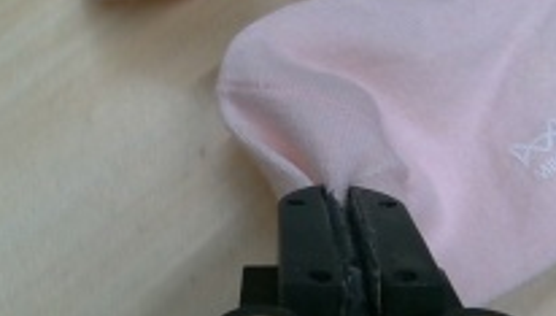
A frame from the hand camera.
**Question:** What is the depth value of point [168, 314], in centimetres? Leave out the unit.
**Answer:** 11.6

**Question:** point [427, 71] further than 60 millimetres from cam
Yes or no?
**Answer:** yes

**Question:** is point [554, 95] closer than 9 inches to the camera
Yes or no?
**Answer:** yes

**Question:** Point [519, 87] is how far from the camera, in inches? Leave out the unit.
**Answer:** 5.0

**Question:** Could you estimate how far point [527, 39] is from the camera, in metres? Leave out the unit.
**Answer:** 0.133

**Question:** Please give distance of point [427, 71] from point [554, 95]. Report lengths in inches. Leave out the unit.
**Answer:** 1.1

